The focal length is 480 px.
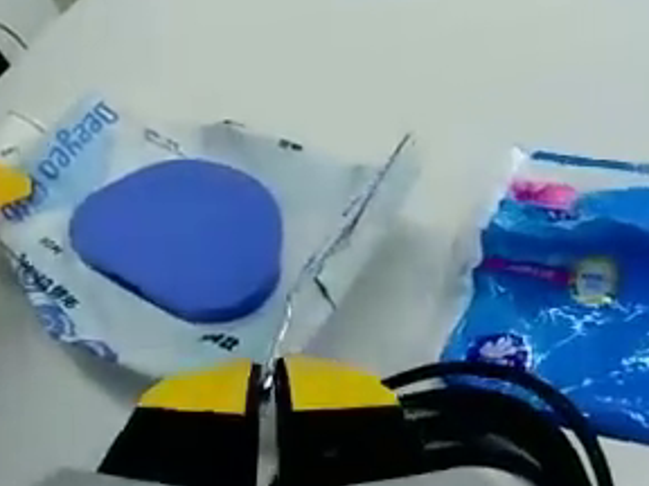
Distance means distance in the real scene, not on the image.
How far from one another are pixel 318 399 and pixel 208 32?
13.05 inches

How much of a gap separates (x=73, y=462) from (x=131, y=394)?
45 mm

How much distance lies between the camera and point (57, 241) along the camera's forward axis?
0.20m

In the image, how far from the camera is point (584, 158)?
0.615 ft

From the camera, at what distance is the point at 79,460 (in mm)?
178

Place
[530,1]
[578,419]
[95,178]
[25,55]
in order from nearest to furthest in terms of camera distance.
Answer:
[578,419] → [95,178] → [530,1] → [25,55]

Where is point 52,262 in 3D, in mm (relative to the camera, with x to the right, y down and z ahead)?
(-127, 14, 200)

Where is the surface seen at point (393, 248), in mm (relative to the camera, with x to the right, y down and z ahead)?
(28, 3, 196)

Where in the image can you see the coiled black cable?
(555, 462)

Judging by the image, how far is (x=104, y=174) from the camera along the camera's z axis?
23.2 cm

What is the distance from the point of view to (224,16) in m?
0.35

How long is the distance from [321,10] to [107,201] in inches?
8.13

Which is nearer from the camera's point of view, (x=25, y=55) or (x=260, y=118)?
(x=260, y=118)

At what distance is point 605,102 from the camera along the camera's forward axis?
198 mm

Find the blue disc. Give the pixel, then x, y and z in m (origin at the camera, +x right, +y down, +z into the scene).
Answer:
[176,232], at (-0.061, -0.003, 0.193)

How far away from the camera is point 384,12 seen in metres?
0.29

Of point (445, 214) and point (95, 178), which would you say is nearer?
point (445, 214)

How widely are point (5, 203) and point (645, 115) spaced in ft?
1.02

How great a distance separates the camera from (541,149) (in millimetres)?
197
